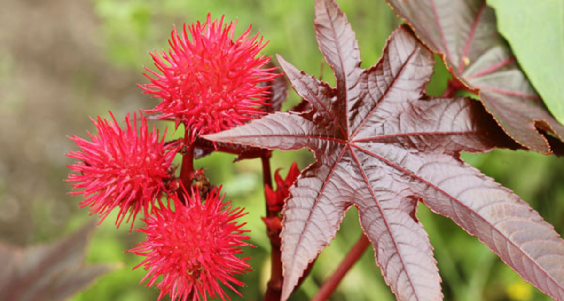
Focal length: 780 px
<question>Say whether the point at column 372, row 211 is located less than 400mm from the camera that shot this.</question>
<answer>Yes.</answer>
<question>Find the distance between the red spiky seed pod at column 210, row 77 and the camera. Give it in mm. Use a full sentence.</question>
<answer>The range from the camera to the red spiky seed pod at column 210, row 77 is 201mm.</answer>
<question>What is the depth value of the point at column 182, row 247, in mm? Use a full sentence.</question>
<answer>In camera coordinates, the point at column 182, row 247 has a depth of 202mm.</answer>
<question>Quick one: depth of the point at column 556, row 119, in mm? Use a full sentence.</question>
<answer>The point at column 556, row 119 appears at a camera distance of 231mm.</answer>
<question>Guess how far the point at column 493, row 142 is from the lens. Give it in mm. Use a full sentence.</question>
<answer>The scene depth at the point at column 493, row 142 is 219mm.</answer>
<question>Can you measure the point at column 372, row 211 to the red spiky seed pod at column 210, row 77, in mm? Reply in plain English.</question>
<answer>Straight-line distance, the point at column 372, row 211 to the red spiky seed pod at column 210, row 77: 55mm.</answer>
